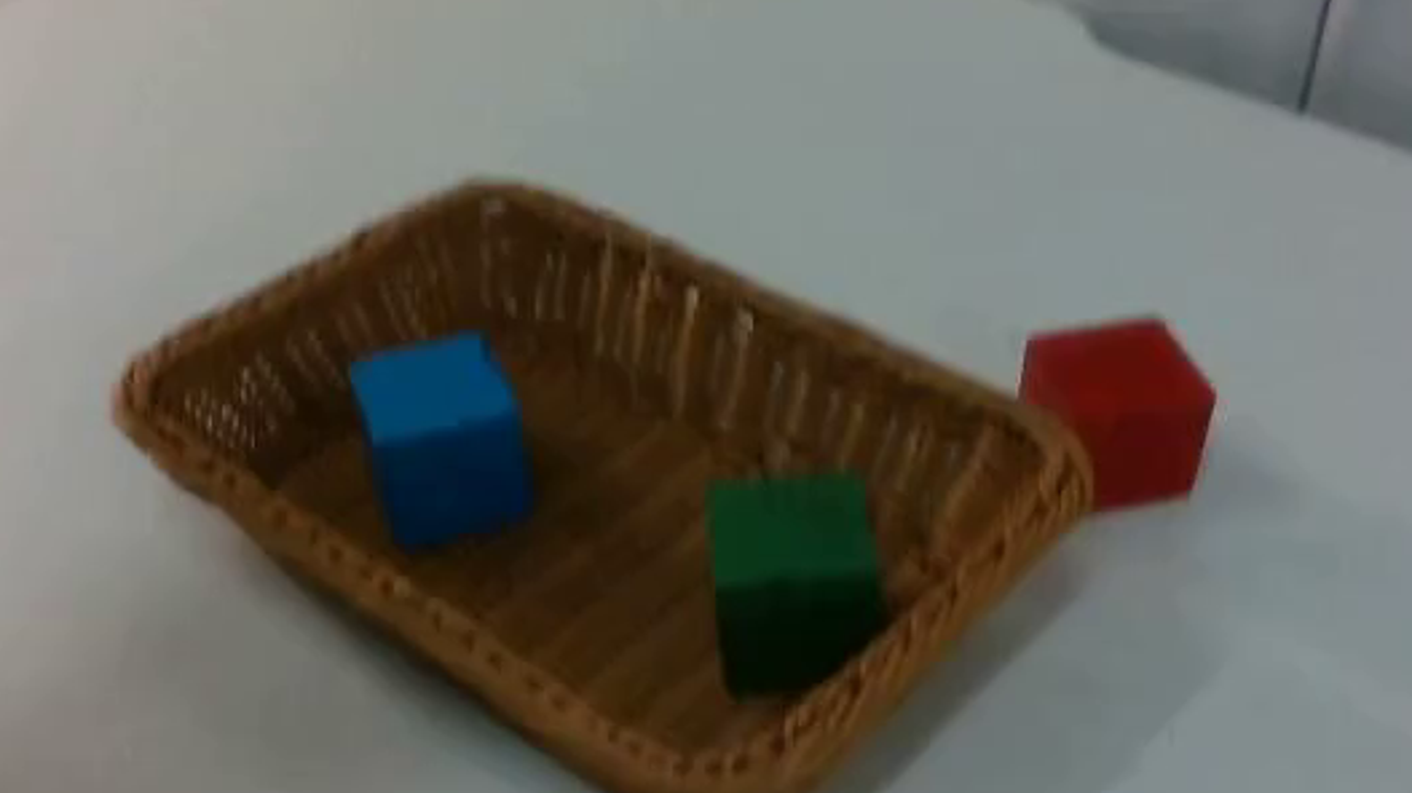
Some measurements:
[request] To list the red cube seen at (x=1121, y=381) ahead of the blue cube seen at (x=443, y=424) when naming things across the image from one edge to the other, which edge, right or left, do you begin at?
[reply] right
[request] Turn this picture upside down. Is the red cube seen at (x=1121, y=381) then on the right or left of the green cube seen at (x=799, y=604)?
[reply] left
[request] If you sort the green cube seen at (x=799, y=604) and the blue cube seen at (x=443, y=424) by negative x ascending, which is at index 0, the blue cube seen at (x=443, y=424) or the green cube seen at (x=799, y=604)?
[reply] the green cube
